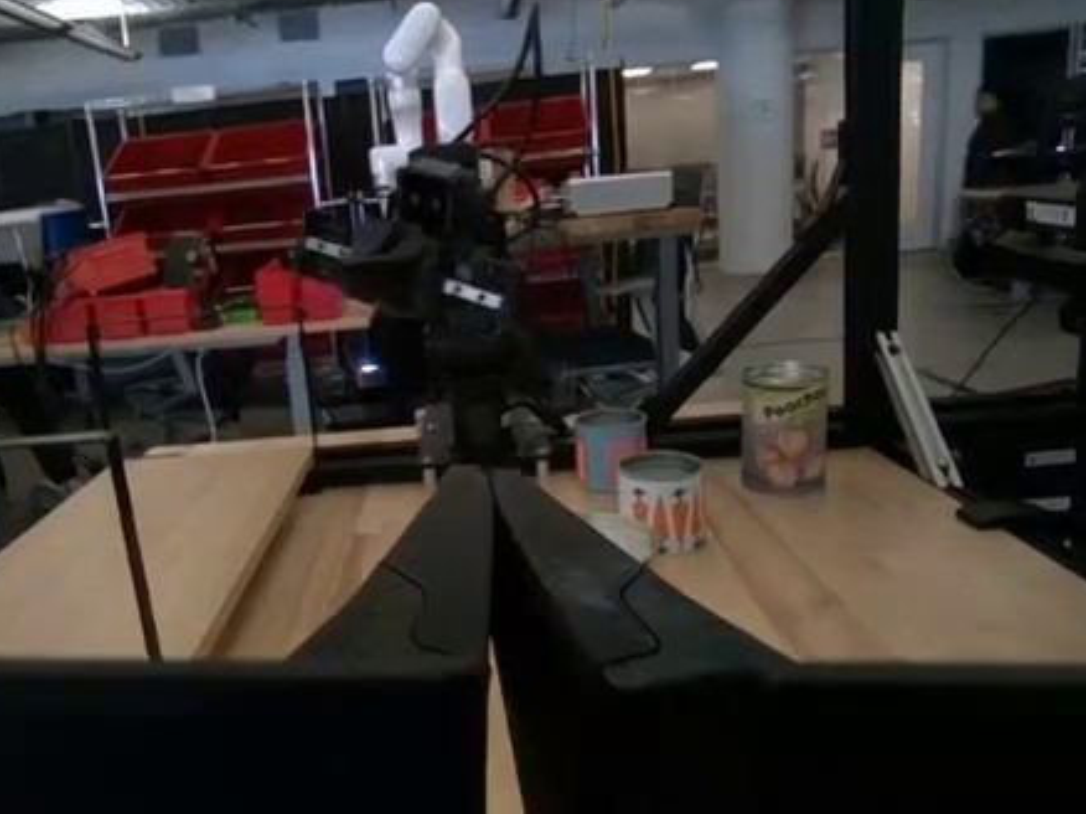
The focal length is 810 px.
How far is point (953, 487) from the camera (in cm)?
65.0
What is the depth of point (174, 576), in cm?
51.7
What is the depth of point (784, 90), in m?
4.137
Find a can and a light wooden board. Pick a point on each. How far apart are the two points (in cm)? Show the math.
Can: pixel (782, 388), depth ≈ 65.0 cm
Light wooden board: pixel (43, 606), depth ≈ 49.7 cm
Gap across the image ≈ 54.4 cm
Depth gap = 65.0 - 49.7 = 15.3 cm
Straight-line distance = √(gap across the image² + depth gap²) = √(54.4² + 15.3²) = 56.5 cm
